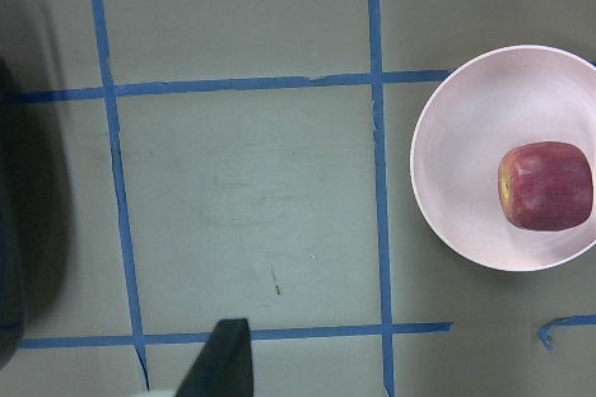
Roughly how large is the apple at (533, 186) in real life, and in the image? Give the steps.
Real span ≈ 7.4 cm
Edges: (498, 186), (592, 186)
Span in the image = 592 - 498 = 94 px
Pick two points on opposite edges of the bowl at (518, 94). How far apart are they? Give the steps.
Real span ≈ 19.5 cm
Edges: (524, 45), (524, 270)
Span in the image = 270 - 45 = 225 px
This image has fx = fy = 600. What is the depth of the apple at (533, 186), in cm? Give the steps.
Distance from the camera = focal length · real span / span in the image = 600 · 7.4 / 94 = 47.2 cm
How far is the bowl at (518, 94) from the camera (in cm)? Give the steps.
Distance from the camera = focal length · real span / span in the image = 600 · 19.5 / 225 = 52.0 cm
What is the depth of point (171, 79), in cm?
52.4
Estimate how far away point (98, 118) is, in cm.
52.9
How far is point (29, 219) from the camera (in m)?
0.54
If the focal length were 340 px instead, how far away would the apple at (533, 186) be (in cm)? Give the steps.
Distance from the camera = focal length · real span / span in the image = 340 · 7.4 / 94 = 26.8 cm
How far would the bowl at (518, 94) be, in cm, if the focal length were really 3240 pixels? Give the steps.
Distance from the camera = focal length · real span / span in the image = 3240 · 19.5 / 225 = 280.8 cm
